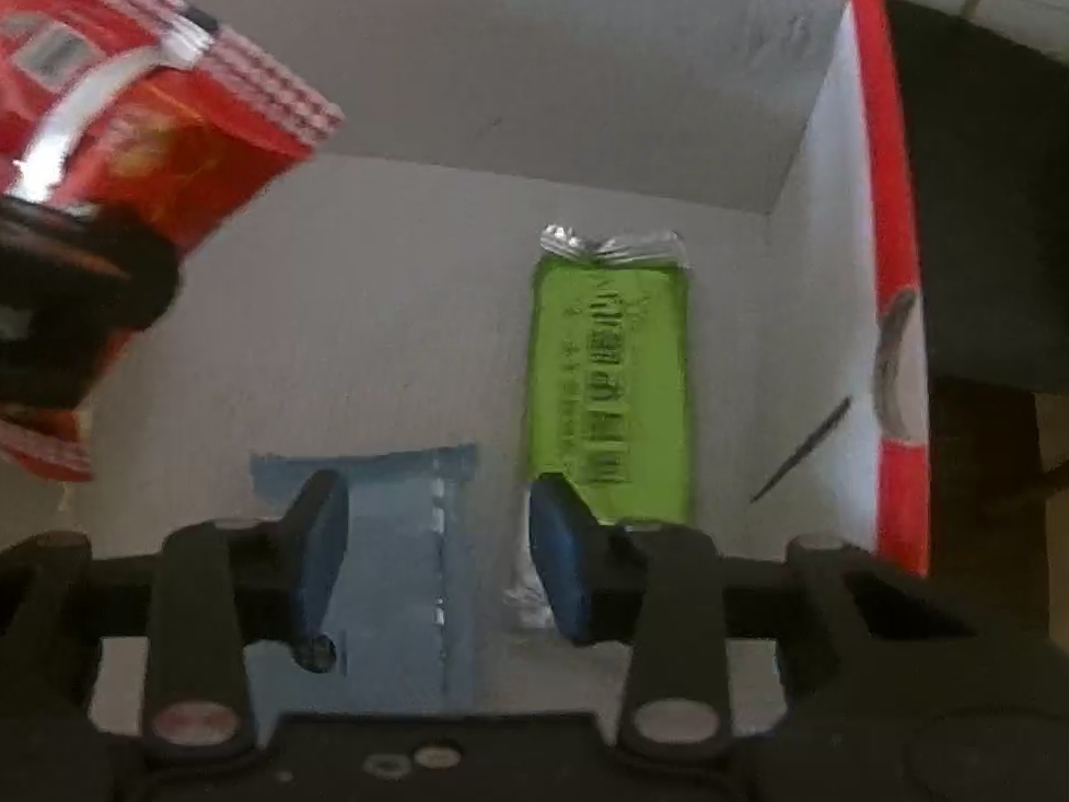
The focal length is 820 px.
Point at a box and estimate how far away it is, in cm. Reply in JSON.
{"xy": [459, 12], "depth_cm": 21.7}
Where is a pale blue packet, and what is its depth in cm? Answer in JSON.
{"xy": [397, 583], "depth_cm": 19.3}
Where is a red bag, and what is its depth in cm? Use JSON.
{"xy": [108, 113], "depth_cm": 14.3}
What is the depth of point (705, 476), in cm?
22.1
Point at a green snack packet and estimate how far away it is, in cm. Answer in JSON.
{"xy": [611, 373], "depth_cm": 21.6}
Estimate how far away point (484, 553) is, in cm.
20.5
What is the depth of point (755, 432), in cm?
22.3
